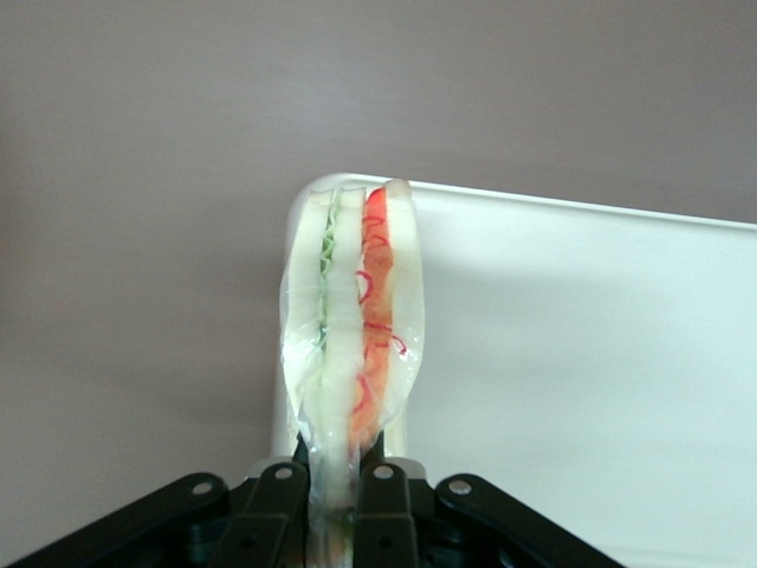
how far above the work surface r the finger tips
14.6 cm.
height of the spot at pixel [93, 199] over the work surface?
0.0 cm.
